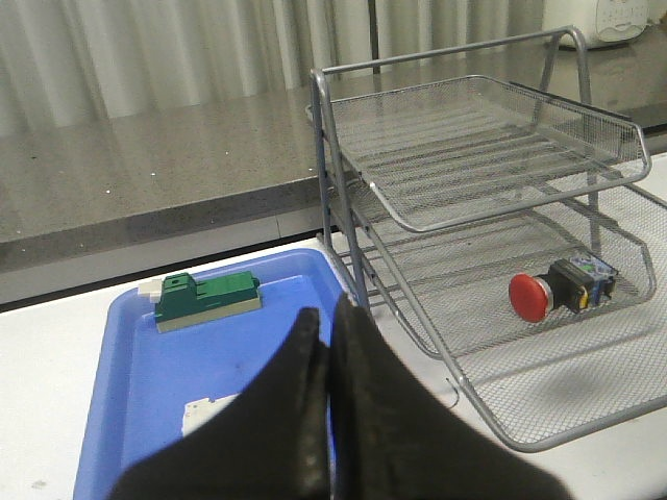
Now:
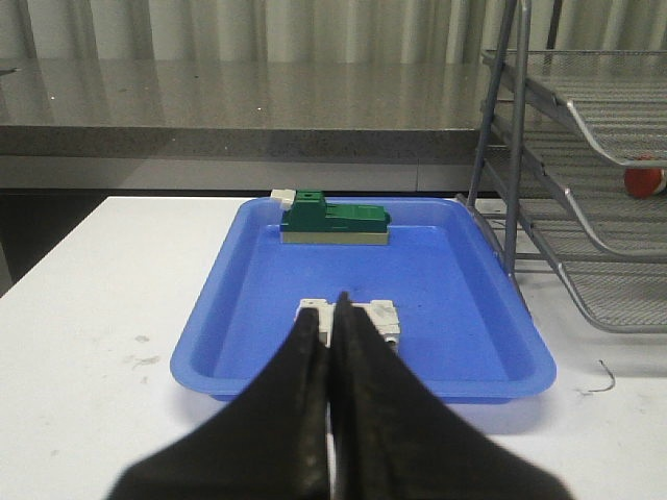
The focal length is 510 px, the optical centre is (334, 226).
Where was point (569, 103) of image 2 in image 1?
[372, 183]
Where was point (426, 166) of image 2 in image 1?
[283, 215]
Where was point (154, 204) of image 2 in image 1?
[19, 319]
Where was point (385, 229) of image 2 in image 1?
[255, 294]
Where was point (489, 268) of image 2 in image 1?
hidden
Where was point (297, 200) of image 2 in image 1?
[165, 290]
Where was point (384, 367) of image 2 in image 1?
on the gripper
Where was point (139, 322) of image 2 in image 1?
[31, 466]
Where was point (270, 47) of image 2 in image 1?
[108, 103]
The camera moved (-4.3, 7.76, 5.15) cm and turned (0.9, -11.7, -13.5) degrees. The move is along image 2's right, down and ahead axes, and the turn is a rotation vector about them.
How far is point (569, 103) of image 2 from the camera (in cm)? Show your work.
Same point in image 1: (372, 183)
Lens distortion: small
With the camera's turn undone = (372, 183) rotated by (-0.9, 11.7, 13.5) degrees = (487, 212)
Parallax in y = 212 - 103 = 109 px
Pixels from centre = 212 - 226 = -14 px
Depth = (focal length · move down - pixels from centre · move ahead) / parallax = (510 · 7.76 - (-14) · 5.15) / 109 = (3957.6 - (-72.1)) / 109 = 4029.7 / 109 = 37.0 cm
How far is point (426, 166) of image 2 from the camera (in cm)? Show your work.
Same point in image 1: (283, 215)
Lens distortion: small
With the camera's turn undone = (283, 215) rotated by (-0.9, 11.7, 13.5) degrees = (390, 224)
Parallax in y = 224 - 166 = 58 px
Pixels from centre = 224 - 226 = -2 px
Depth = (focal length · move down - pixels from centre · move ahead) / parallax = (510 · 7.76 - (-2) · 5.15) / 58 = (3957.6 - (-10.3)) / 58 = 3967.9 / 58 = 68.4 cm
